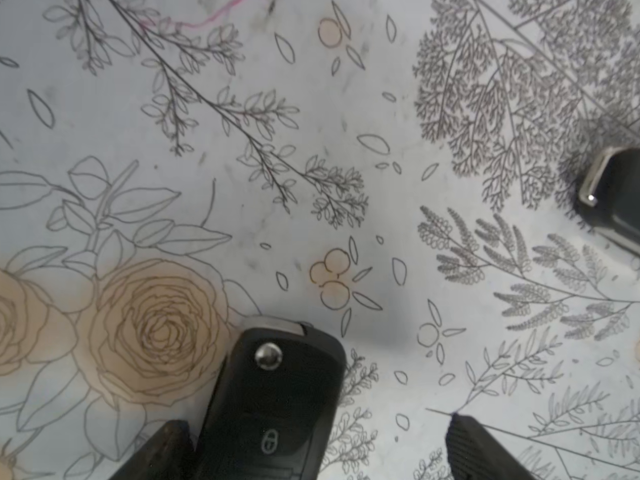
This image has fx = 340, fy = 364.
Tell me the distance from the camera to the key. Answer in a sentence.
=> The key sits 86 mm from the camera.
Does the key appear on the left or right relative to the tool tip? Answer in a sentence.
=> Relative to the gripper, the key is on the left.
